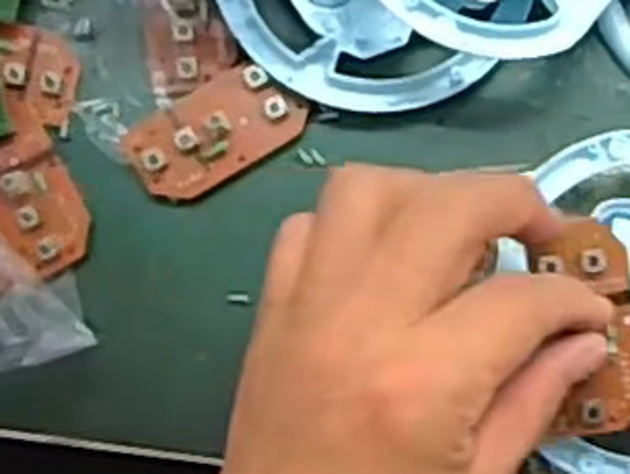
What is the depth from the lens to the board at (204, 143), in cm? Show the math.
Edges: (138, 183), (287, 92)
True size parallel to the image plane ≈ 5.7 cm
Size in the image = √((287 − 138)² + (183 − 92)²) = 175 px
Focal length ≈ 1210 px
Distance from the camera = focal length × true size / size in the image = 1210 × 5.7 / 175 = 39.4 cm
